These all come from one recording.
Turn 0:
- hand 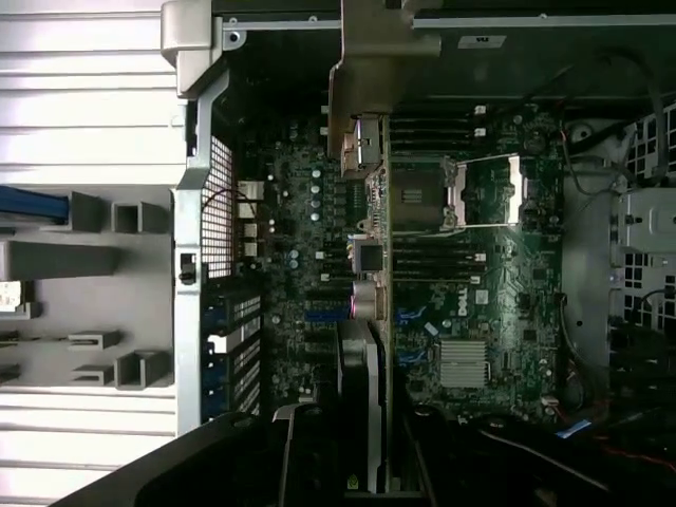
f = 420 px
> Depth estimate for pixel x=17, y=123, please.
44.1 cm
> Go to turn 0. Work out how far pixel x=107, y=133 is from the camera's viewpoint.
43.5 cm
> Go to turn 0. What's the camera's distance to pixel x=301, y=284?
40.3 cm
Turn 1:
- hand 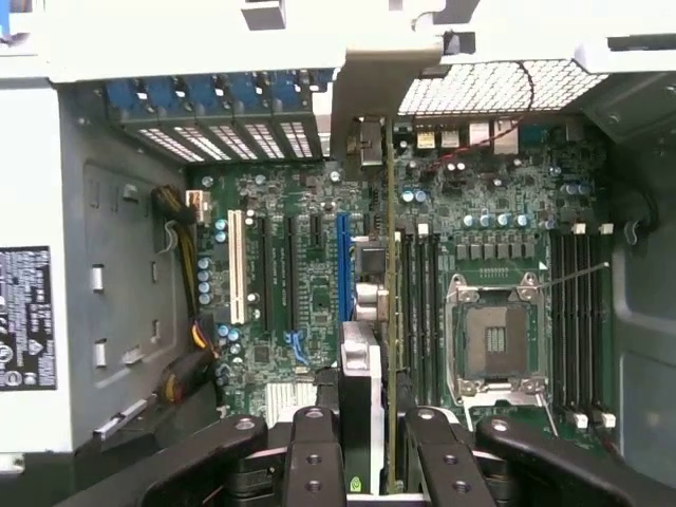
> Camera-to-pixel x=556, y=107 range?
27.3 cm
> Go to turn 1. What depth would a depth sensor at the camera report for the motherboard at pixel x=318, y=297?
32.3 cm
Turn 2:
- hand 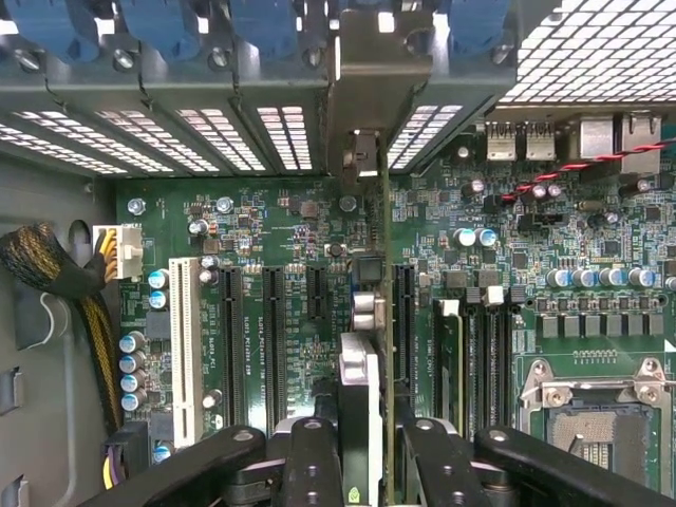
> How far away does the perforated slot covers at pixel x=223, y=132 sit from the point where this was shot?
12.5 cm
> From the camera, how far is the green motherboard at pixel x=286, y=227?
19.8 cm
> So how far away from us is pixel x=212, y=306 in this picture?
19.6 cm
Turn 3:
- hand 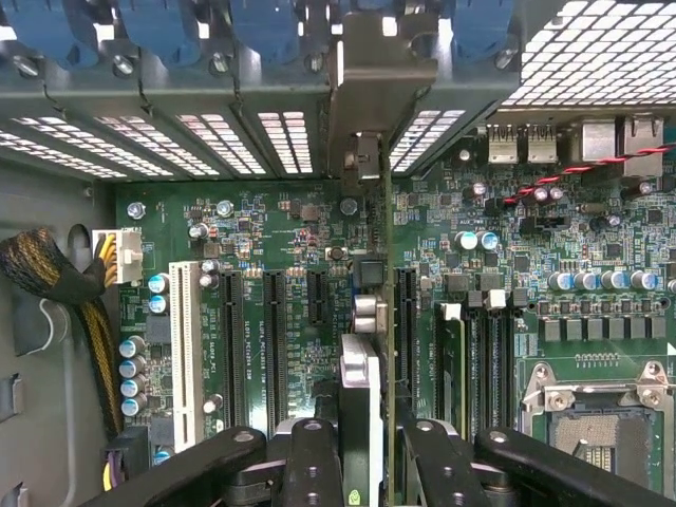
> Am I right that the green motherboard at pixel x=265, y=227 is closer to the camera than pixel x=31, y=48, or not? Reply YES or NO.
NO
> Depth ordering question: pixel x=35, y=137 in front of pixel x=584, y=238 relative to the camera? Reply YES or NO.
YES
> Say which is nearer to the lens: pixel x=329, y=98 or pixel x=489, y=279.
Pixel x=329, y=98
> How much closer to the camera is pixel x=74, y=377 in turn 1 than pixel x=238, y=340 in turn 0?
13.8 cm
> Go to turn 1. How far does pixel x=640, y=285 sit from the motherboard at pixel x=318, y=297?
23.2 cm
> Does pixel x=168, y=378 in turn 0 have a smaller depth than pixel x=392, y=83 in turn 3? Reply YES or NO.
NO
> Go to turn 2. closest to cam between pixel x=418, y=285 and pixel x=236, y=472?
Pixel x=236, y=472
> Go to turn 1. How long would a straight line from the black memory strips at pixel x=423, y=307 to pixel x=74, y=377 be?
22.7 cm
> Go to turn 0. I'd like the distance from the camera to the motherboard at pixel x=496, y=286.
39.3 cm
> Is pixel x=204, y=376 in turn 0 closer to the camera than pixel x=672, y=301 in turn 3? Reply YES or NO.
NO
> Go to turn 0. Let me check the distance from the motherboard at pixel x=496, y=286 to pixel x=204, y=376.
27.0 cm
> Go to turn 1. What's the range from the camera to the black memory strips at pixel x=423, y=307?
31.8 cm
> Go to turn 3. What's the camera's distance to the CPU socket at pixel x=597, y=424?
19.9 cm
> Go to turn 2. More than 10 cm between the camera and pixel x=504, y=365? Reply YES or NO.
YES
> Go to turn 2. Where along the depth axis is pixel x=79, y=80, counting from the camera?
8.9 cm
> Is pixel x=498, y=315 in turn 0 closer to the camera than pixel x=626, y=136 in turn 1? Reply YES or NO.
NO
